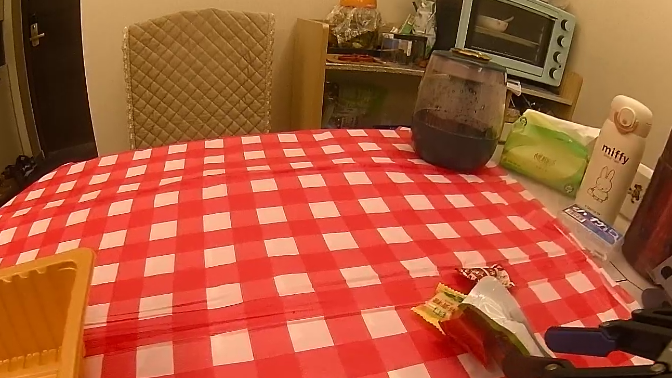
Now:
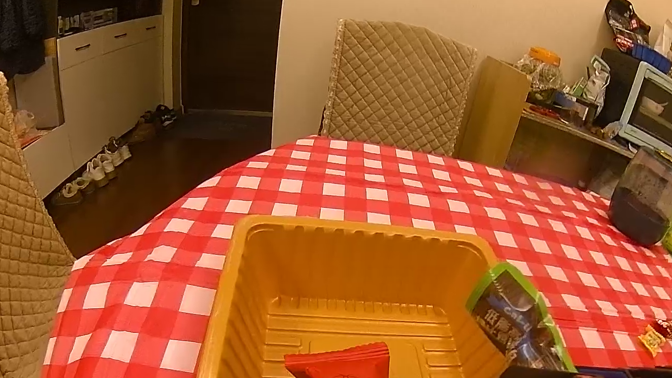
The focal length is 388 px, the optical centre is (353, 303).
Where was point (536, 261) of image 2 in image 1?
[255, 239]
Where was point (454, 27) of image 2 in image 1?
out of view
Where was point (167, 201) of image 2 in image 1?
hidden
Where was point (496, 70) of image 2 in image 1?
[302, 30]
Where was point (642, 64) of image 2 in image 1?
out of view
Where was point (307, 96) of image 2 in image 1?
[121, 114]
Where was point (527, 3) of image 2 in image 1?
out of view
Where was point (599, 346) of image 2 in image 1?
[327, 343]
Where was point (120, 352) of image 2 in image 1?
out of view
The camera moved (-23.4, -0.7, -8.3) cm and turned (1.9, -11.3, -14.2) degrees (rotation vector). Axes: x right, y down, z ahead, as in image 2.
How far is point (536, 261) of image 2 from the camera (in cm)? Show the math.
Same point in image 1: (255, 239)
Lens distortion: too large to triangulate
Estimated depth ≈ 44.4 cm
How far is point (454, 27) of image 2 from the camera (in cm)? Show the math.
Same point in image 1: out of view, so can't triangulate
Estimated depth ≈ 106.8 cm
